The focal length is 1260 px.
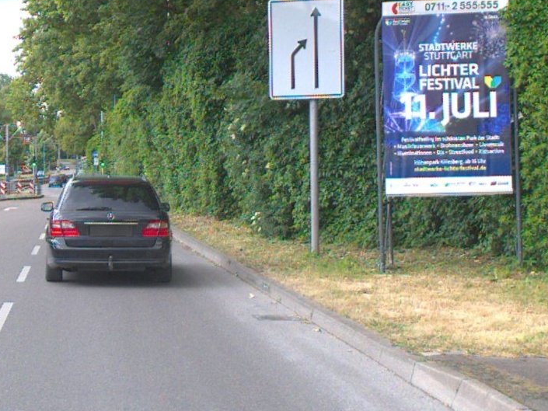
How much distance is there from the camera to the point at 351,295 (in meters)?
14.1

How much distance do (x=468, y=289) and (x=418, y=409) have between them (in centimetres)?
680

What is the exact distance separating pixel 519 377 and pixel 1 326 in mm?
5694

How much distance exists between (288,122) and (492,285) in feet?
30.6

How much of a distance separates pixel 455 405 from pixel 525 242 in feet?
33.0

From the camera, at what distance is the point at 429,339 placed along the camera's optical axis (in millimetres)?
10594

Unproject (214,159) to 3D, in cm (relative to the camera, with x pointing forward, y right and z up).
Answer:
(3301, -155, 115)

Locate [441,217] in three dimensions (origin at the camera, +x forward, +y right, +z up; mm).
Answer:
(22530, 2913, -208)

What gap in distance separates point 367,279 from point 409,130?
9.08 feet

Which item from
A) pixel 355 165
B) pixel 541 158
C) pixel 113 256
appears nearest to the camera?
pixel 113 256

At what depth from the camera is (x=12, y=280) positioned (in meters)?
17.6

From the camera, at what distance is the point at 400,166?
59.8ft

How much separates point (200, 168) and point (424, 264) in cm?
1697

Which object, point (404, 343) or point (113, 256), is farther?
point (113, 256)

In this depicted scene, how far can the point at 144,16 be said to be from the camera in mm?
39935

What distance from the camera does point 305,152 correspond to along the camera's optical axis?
23754mm

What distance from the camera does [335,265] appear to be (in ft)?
58.8

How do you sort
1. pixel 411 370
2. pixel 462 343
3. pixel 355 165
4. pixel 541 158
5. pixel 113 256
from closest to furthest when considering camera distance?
pixel 411 370, pixel 462 343, pixel 113 256, pixel 541 158, pixel 355 165

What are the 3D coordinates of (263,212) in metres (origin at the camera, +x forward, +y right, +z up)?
(25.16, -0.21, -0.13)

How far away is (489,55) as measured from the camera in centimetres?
1809

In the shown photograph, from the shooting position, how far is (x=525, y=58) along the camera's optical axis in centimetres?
1787

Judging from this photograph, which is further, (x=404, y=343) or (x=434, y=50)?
(x=434, y=50)

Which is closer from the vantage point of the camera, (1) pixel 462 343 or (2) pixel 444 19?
(1) pixel 462 343
